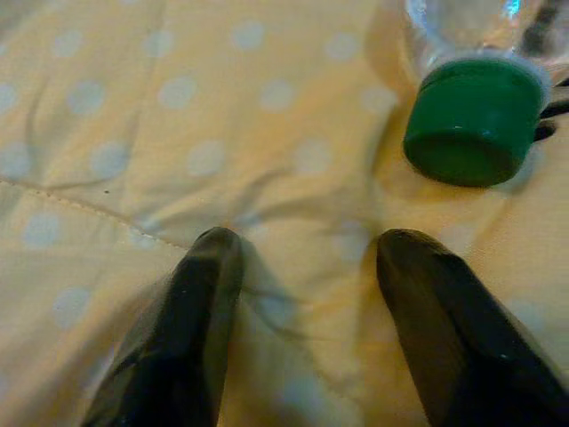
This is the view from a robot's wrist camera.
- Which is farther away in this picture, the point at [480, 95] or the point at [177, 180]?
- the point at [177, 180]
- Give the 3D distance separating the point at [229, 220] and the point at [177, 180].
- approx. 0.8 inches
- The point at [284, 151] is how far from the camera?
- approx. 4.3 inches
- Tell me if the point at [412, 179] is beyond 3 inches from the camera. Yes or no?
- yes
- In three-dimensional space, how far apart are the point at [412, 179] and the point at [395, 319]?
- approx. 1.7 inches
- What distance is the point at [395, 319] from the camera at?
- approx. 3.7 inches
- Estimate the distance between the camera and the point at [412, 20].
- approx. 3.9 inches
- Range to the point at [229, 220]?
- approx. 4.3 inches
